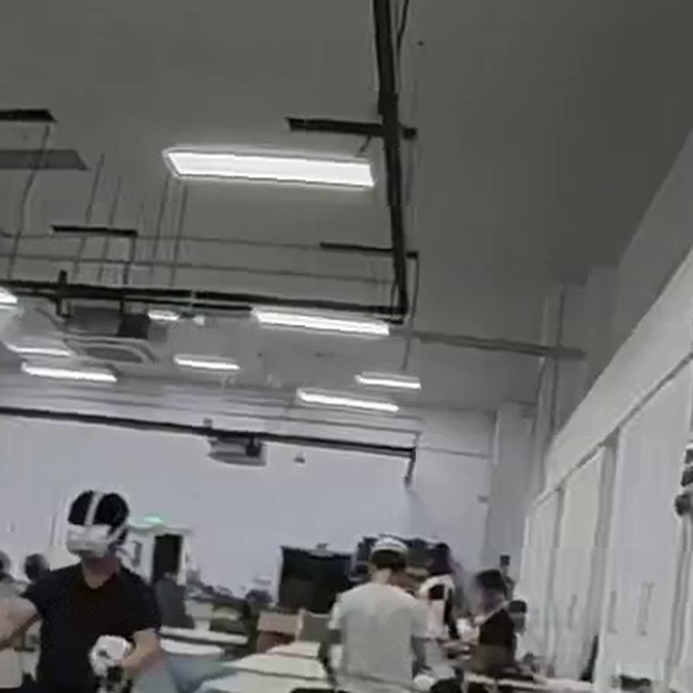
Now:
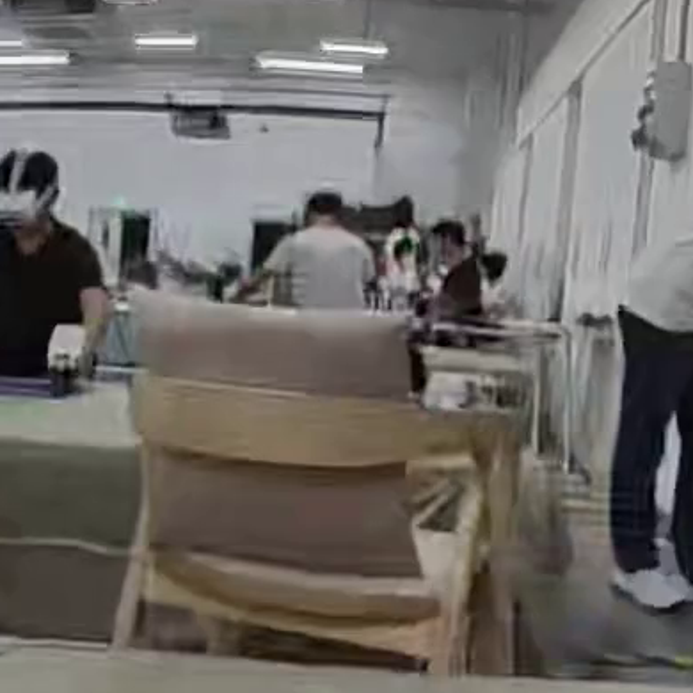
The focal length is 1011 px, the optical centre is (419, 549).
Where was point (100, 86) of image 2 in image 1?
[143, 404]
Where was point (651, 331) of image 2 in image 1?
out of view
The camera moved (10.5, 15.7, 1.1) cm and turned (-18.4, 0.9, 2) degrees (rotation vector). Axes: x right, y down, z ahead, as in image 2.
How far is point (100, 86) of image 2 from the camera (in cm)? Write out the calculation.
Same point in image 1: (143, 404)
Lens distortion: too large to triangulate
Estimated depth ≈ 738.3 cm
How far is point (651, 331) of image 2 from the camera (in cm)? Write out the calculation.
Same point in image 1: out of view, so can't triangulate
Estimated depth ≈ 264.3 cm
